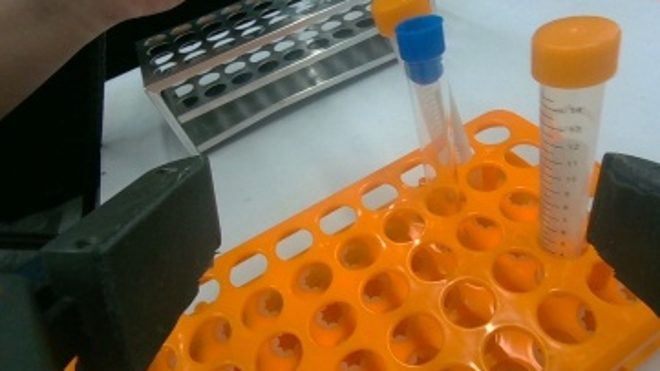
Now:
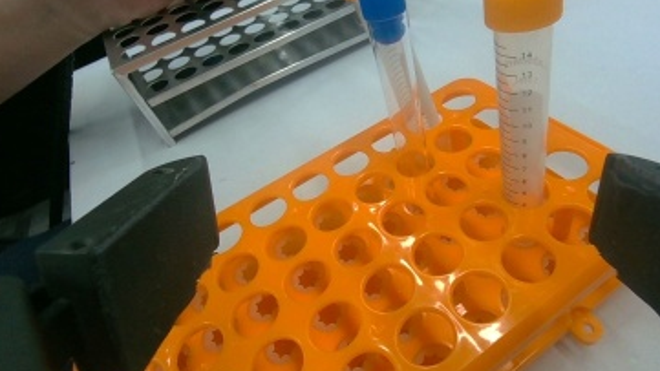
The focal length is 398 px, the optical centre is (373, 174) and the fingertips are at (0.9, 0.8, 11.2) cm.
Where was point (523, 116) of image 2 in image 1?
[568, 169]
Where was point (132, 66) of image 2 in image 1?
[164, 84]
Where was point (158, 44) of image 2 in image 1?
[189, 60]
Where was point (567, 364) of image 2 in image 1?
out of view
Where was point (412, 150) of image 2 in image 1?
[443, 187]
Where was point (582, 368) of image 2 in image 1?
out of view
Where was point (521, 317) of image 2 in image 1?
out of view
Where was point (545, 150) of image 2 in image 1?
[588, 202]
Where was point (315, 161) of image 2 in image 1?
[343, 192]
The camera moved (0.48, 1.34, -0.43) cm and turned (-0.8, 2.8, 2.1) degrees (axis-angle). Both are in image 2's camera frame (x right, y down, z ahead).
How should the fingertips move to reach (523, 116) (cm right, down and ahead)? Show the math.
Match in image 1: (568, 169)
Lens distortion: small
Without the rotation = (568, 169) rotated by (0.8, -2.8, -2.1) degrees = (544, 157)
Disparity in y = 157 - 116 = 41 px
Pixels from centre = 157 - 174 = -17 px
Depth = (focal length * move down - pixels from centre * move ahead) / disparity = (398 * 1.34 - (-17) * (-0.43)) / 41 = (533.32 - 7.31) / 41 = 526.01 / 41 = 12.8 cm
Right of the camera = (x - centre x) * depth / focal length = (523 - 373) * 12.8 / 398 = 4.8 cm
Down from the camera = (y - centre y) * depth / focal length = (116 - 174) * 12.8 / 398 = -1.9 cm
From the fingertips = (right, down, depth) - fingertips = (4.8, -1.9, 12.8) - (0.9, 0.8, 11.2) = (3.9, -2.7, 1.6) cm
Would closing now pinch that exact spot? no
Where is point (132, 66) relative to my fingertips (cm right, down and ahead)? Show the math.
Match in image 1: (164, 84)
Lens distortion: small
Without the rotation = (164, 84) rotated by (0.8, -2.8, -2.1) degrees = (134, 84)
Disparity in y = 84 - 66 = 18 px
Pixels from centre = 84 - 174 = -90 px
Depth = (focal length * move down - pixels from centre * move ahead) / disparity = (398 * 1.34 - (-90) * (-0.43)) / 18 = (533.32 - 38.7) / 18 = 494.62 / 18 = 27.5 cm
Right of the camera = (x - centre x) * depth / focal length = (132 - 373) * 27.5 / 398 = -16.7 cm
Down from the camera = (y - centre y) * depth / focal length = (66 - 174) * 27.5 / 398 = -7.5 cm
From the fingertips = (right, down, depth) - fingertips = (-16.7, -7.5, 27.5) - (0.9, 0.8, 11.2) = (-17.6, -8.3, 16.3) cm
Would closing now pinch that exact spot? no
